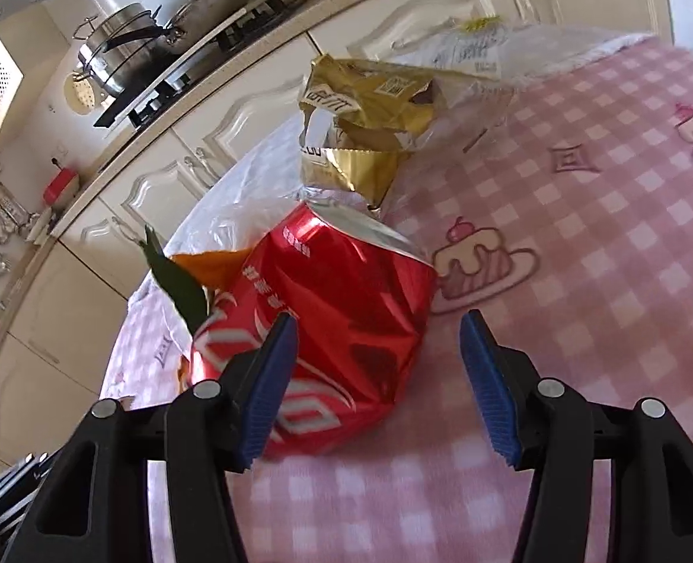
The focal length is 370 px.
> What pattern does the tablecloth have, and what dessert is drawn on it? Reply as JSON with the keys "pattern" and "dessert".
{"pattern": "checked", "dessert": "cake"}
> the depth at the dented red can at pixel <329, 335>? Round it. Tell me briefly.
0.13 meters or so.
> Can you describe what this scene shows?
A gripper with blue pads is reaching toward a crushed drinks can on a table, with a torn wrapper, clear plastic and what looks like a leaf and orange peel nearby. Behind the table is a kitchen with pale cabinets, a stove and metal pots.
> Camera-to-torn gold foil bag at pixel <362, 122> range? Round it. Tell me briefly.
Its depth is about 0.17 meters.
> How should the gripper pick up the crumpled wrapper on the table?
Pinch it gently; it's light and flimsy.
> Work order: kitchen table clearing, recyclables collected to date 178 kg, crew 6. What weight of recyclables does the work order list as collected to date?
178 kg
